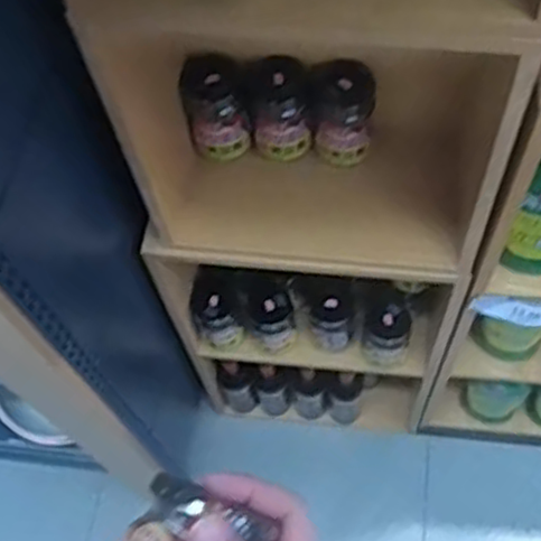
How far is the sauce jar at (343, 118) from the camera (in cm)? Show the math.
Edge pixels: (342, 58), (348, 166)
True size ≈ 12.3 cm
Apparent size = sqrt((348 - 342)^2 + (166 - 58)^2) = 108 px
Focal length ≈ 770 px
Distance = focal length * true size / apparent size = 770 * 12.3 / 108 = 87.7 cm
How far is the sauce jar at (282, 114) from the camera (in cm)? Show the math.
Edge pixels: (274, 55), (284, 161)
True size ≈ 12.4 cm
Apparent size = sqrt((284 - 274)^2 + (161 - 55)^2) = 106 px
Distance = focal length * true size / apparent size = 770 * 12.4 / 106 = 90.1 cm
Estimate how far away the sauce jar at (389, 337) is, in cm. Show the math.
Edge pixels: (386, 301), (386, 364)
True size ≈ 9.4 cm
Apparent size = 364 - 301 = 63 px
Distance = focal length * true size / apparent size = 770 * 9.4 / 63 = 114.9 cm
